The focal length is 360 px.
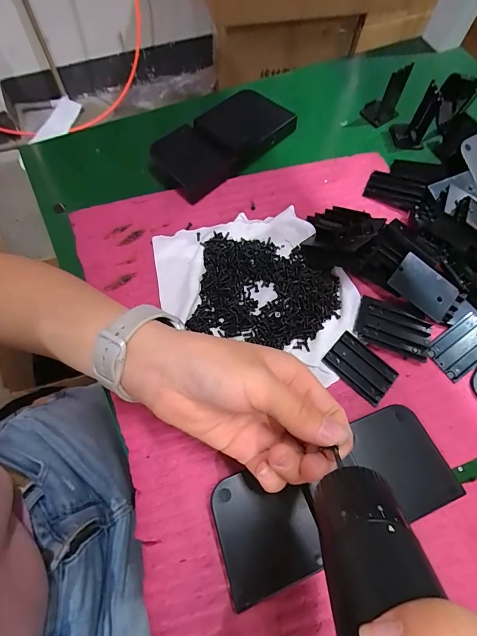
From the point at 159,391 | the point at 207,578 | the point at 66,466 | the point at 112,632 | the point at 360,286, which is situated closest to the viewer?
the point at 159,391

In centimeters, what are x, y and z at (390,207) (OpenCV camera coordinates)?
(15.5, -11.2, 36.0)

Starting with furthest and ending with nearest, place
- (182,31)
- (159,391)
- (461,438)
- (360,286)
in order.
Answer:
(182,31), (360,286), (461,438), (159,391)

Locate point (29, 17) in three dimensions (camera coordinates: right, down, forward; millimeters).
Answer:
(-646, -927, 1096)

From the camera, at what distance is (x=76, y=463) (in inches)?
16.86

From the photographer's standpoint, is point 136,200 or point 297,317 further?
point 136,200

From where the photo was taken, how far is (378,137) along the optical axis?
41.5 centimetres

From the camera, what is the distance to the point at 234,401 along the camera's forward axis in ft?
0.63

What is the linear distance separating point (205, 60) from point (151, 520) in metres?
1.57

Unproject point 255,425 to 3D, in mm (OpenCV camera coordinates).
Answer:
(10, 66, 219)

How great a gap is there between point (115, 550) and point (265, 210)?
15.53 inches

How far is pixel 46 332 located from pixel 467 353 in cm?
32.4

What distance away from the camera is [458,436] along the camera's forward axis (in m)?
0.27

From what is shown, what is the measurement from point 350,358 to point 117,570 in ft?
1.09

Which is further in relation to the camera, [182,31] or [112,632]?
[182,31]

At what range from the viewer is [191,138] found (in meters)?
0.36

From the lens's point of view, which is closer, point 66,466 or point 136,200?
point 136,200

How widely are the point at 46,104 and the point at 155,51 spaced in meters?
0.46

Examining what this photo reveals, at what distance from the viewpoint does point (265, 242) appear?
1.078 feet

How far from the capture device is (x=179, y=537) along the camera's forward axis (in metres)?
0.24

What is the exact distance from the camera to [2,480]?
0.31m

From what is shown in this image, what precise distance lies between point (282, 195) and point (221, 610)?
34.0 cm

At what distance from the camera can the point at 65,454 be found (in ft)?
1.42
